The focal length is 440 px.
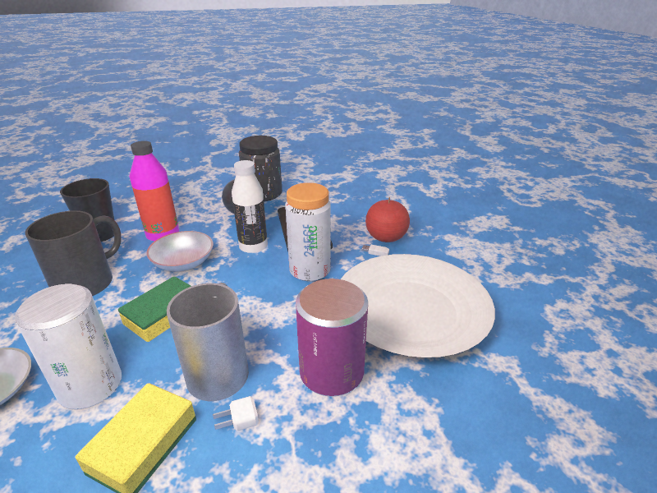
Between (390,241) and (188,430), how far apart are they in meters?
0.415

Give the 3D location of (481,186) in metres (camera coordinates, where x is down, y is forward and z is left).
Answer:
(-0.125, 0.914, -0.321)

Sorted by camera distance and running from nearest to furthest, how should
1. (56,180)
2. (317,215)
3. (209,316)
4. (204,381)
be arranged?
1. (204,381)
2. (209,316)
3. (317,215)
4. (56,180)

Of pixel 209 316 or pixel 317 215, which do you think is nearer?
pixel 209 316

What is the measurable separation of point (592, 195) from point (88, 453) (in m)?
0.936

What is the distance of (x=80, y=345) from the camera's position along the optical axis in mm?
422

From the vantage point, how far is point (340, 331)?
41.9 centimetres

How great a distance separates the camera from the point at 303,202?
22.49 inches

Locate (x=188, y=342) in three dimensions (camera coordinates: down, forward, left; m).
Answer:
(0.093, 0.423, 0.136)

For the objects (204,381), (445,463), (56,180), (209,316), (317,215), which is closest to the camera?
(445,463)

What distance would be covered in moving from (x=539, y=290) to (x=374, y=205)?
0.906 ft

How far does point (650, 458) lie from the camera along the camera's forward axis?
0.416 m

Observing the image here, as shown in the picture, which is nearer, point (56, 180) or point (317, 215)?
point (317, 215)

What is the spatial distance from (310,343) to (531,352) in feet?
0.923

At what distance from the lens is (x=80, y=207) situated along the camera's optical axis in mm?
691

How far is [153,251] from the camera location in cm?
67.8

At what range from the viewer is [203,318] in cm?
49.1

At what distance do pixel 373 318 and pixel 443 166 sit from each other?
554 millimetres

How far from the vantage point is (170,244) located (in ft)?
2.312

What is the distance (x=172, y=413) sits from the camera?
0.423 metres

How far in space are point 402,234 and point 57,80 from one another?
5.589 ft

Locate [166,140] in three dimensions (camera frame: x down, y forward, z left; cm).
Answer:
(-27.9, 115.3, 42.9)

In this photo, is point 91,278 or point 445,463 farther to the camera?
point 91,278
